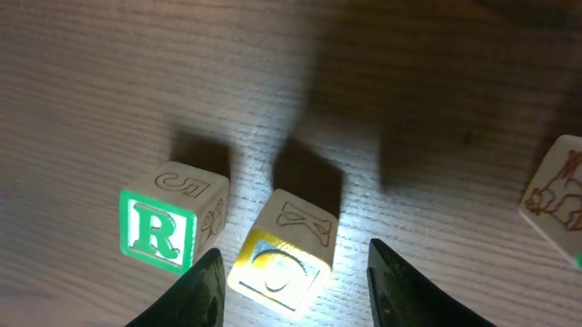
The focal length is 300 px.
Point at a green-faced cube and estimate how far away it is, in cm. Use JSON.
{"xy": [173, 203], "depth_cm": 10.0}
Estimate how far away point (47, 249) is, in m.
0.17
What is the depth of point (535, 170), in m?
0.10
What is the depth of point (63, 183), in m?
0.15
